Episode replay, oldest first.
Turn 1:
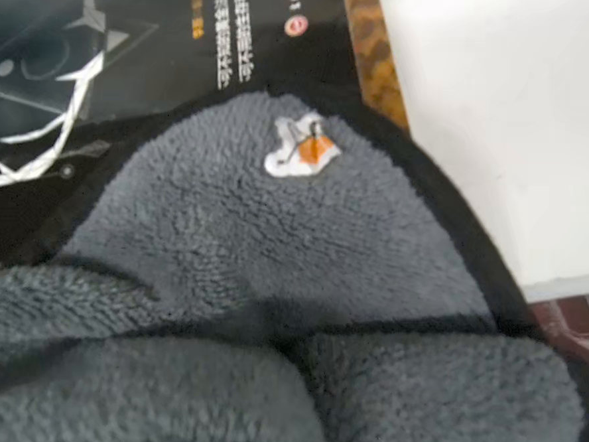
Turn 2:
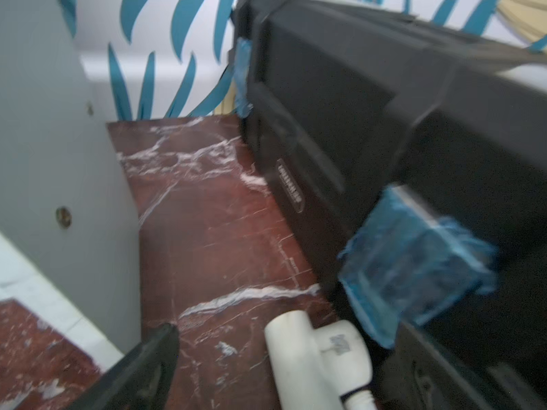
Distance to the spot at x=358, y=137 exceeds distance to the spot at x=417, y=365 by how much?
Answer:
about 4.5 centimetres
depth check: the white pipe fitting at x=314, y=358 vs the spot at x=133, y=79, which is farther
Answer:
the spot at x=133, y=79
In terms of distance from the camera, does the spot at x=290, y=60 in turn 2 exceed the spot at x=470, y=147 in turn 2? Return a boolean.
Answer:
true
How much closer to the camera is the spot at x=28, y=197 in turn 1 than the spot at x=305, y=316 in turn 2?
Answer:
5.5 centimetres
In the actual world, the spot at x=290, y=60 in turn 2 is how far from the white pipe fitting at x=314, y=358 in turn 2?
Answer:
about 19.4 centimetres
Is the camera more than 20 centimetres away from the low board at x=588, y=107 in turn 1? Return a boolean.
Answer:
false
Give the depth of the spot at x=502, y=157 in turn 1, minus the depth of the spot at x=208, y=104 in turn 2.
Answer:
-32.4 centimetres
